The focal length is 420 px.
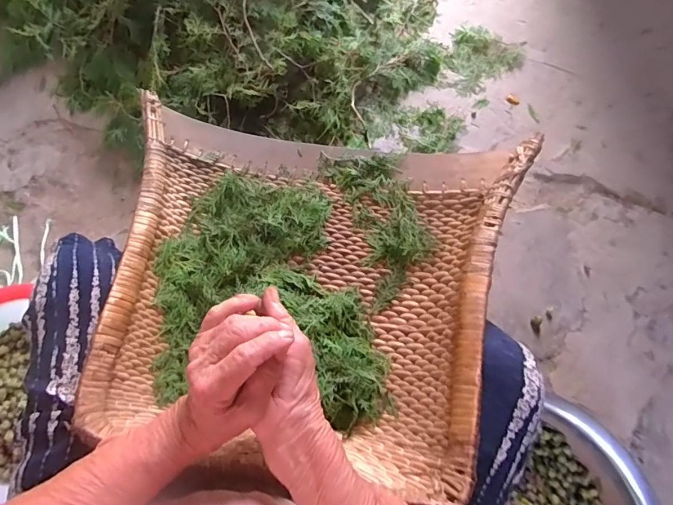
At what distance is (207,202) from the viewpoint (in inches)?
22.41

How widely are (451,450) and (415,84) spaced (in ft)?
2.87

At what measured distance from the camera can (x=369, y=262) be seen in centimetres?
57.2

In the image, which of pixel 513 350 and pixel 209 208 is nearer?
pixel 513 350

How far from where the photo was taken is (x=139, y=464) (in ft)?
1.15

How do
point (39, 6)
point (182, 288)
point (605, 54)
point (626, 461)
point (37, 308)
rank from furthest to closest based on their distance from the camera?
point (605, 54)
point (39, 6)
point (626, 461)
point (182, 288)
point (37, 308)

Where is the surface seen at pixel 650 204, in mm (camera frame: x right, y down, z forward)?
(713, -117, 1033)

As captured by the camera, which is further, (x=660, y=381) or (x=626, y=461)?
(x=660, y=381)

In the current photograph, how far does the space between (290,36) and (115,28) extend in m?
0.42

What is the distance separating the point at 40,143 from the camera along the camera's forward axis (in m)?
0.92

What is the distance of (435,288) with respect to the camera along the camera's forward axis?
0.54 m

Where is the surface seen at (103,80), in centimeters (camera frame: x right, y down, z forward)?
(-55.7, -41.2, 91.9)

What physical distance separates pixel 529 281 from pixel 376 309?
0.52m

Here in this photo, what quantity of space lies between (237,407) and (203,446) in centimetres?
5.8

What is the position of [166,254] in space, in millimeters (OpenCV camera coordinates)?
(-217, 1, 519)

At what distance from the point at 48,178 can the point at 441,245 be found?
88.9cm

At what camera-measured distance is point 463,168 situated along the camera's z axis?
57.1cm

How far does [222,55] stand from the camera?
90.8cm

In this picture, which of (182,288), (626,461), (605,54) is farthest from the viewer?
(605,54)

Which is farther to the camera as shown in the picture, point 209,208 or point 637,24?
point 637,24

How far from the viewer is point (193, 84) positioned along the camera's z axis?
2.918 ft

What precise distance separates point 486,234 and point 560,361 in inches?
21.78

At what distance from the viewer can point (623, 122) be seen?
1084 mm
